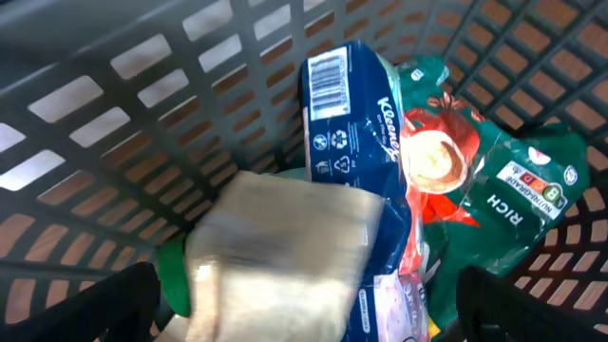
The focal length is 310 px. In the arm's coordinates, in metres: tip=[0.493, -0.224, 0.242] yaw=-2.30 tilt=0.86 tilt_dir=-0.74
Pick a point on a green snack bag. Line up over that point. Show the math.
Green snack bag: pixel (501, 183)
Going straight down, the gripper lands at: (302, 290)
Error right in the picture ~ 0.136 m
Error up in the picture ~ 0.071 m
Picture right, in the arm's axes = (cos(yaw), sin(yaw)) = (cos(-2.30), sin(-2.30)) = (-0.666, -0.746)
Picture up, in the arm's axes = (-sin(yaw), cos(yaw)) = (0.746, -0.666)
Move = error right * picture right + error up * picture up = 0.136 * (-0.666, -0.746) + 0.071 * (0.746, -0.666) = (-0.038, -0.149) m
Target = tip + move = (0.493, -0.224) + (-0.038, -0.149) = (0.455, -0.373) m
Distance to move = sqrt((-0.038)**2 + (-0.149)**2) = 0.154 m
Lined up before moving (within 0.02 m)? 0.154 >= 0.02, so no
